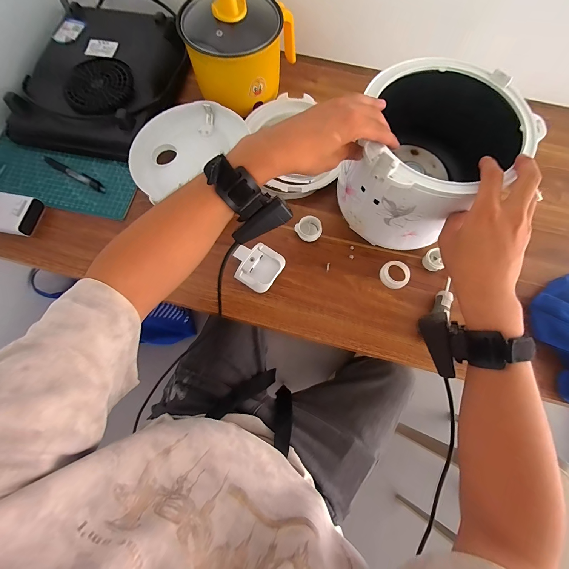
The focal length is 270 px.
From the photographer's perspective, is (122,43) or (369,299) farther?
(122,43)

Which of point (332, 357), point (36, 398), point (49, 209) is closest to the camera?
point (36, 398)

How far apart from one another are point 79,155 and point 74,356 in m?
0.496

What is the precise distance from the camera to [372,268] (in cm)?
44.7

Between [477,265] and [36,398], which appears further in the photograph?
[477,265]

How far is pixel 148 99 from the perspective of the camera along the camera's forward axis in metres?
0.487

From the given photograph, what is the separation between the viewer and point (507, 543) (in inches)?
9.12

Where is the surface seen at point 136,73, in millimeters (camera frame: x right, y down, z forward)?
(-272, -389, 494)

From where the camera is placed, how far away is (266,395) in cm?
56.1

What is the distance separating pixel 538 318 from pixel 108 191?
2.440 ft

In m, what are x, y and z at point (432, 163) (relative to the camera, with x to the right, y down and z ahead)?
(0.230, -0.188, 0.418)

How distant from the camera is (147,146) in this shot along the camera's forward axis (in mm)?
465

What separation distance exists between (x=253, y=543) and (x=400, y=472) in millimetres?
956

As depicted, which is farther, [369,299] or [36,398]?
[369,299]

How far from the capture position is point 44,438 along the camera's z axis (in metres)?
0.181

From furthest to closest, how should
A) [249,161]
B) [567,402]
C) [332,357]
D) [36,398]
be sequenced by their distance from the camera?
[332,357], [567,402], [249,161], [36,398]

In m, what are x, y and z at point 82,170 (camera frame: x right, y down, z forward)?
(-0.371, -0.210, 0.495)

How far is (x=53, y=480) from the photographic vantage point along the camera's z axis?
0.589 feet

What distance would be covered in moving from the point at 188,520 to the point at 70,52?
75.5cm

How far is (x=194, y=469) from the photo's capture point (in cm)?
29.8

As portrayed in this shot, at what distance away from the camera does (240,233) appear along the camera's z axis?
0.306 metres

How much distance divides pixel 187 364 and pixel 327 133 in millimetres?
508

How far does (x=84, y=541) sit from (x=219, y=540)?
0.118 metres
